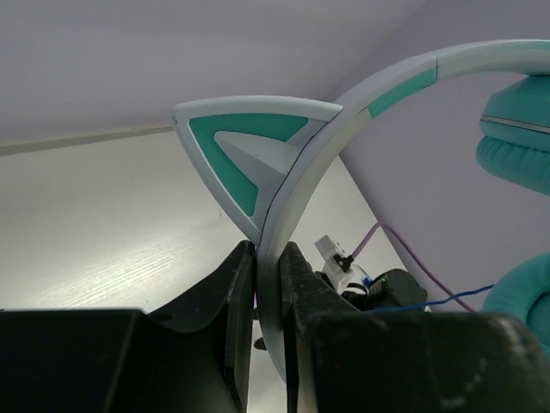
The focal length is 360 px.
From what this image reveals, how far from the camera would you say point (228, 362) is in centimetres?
7.7

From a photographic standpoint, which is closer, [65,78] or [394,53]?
[65,78]

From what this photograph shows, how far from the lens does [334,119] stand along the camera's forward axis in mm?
110

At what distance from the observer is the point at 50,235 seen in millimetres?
517

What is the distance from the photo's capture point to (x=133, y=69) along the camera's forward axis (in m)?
0.536

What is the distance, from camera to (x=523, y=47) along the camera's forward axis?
0.350 ft

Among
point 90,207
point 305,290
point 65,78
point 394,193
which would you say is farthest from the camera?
point 394,193

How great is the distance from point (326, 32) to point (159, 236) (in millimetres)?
500

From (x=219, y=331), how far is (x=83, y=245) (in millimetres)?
544

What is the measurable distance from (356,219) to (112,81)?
642mm

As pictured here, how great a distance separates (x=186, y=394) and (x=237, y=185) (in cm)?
7.1

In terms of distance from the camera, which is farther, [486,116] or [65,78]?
[65,78]

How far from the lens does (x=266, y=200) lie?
11.9cm

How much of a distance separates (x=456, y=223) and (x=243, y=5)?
2.237 feet

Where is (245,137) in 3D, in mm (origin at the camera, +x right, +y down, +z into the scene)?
(-9, -21, 112)

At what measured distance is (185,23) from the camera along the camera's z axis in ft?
1.655

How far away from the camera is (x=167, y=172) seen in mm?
676

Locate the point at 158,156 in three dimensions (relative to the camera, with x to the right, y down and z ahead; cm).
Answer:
(-21.8, -9.4, 68.1)

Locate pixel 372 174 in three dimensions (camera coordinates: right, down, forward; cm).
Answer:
(26.6, -8.8, 98.4)

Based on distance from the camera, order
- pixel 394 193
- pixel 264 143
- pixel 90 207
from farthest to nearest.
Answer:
pixel 394 193
pixel 90 207
pixel 264 143

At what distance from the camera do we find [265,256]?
121mm

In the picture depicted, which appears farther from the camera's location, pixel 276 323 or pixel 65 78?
pixel 65 78

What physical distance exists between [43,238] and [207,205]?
0.898 ft
